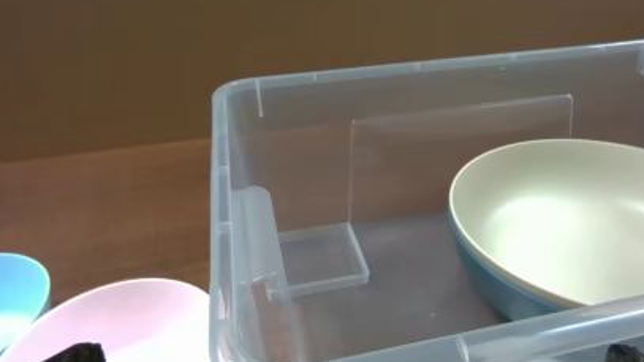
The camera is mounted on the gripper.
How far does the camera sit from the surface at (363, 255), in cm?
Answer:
40.5 cm
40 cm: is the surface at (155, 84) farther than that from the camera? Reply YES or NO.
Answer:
YES
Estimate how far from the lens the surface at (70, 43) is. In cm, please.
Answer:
54.6 cm
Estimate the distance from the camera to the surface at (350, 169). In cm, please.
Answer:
41.3 cm
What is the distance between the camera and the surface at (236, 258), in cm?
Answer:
20.6 cm
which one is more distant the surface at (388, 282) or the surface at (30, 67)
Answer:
the surface at (30, 67)
